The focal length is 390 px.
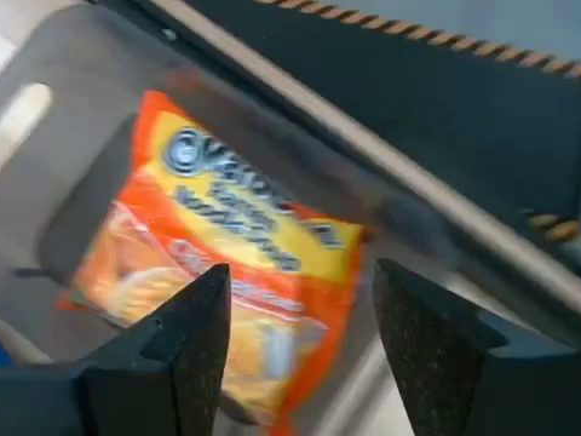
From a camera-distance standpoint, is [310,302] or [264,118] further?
[264,118]

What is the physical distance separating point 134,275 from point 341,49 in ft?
3.459

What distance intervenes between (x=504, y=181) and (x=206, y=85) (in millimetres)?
997

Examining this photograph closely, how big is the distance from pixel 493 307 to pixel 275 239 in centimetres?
12.7

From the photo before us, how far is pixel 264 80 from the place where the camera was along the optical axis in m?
0.224

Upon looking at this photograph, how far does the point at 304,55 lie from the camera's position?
1.080 meters

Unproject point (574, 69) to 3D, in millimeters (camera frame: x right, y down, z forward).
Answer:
(757, -397, 1094)

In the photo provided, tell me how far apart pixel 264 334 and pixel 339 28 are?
1097 mm

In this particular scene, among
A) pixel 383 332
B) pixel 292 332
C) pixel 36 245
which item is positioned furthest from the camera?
pixel 36 245

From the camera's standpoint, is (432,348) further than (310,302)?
No

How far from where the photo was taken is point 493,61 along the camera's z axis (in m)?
1.092

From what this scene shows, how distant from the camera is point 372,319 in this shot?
208mm

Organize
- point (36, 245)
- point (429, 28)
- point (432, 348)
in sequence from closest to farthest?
point (432, 348)
point (36, 245)
point (429, 28)

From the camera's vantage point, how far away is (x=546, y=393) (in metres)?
0.052

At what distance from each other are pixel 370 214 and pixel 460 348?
5.76 inches

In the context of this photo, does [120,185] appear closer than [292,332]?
No

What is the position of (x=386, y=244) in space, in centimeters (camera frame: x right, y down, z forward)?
(5.1, 1.4, 21.3)

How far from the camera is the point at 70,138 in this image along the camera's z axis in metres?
0.232

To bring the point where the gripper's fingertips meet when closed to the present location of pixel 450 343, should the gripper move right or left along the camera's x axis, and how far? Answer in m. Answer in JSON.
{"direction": "right", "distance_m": 0.026}

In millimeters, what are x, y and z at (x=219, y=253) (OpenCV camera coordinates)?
(-33, 16, 178)

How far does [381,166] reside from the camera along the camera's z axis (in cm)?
21.2

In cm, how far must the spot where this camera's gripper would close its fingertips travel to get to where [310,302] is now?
7.4

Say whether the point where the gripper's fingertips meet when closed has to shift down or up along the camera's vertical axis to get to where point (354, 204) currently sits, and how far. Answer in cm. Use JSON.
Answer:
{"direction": "up", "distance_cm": 2.6}

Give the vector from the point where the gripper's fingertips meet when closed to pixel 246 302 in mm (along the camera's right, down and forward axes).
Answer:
(-23, 20, 70)

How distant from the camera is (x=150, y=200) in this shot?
0.601ft

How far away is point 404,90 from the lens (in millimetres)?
1070

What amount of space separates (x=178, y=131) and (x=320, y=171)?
0.262ft
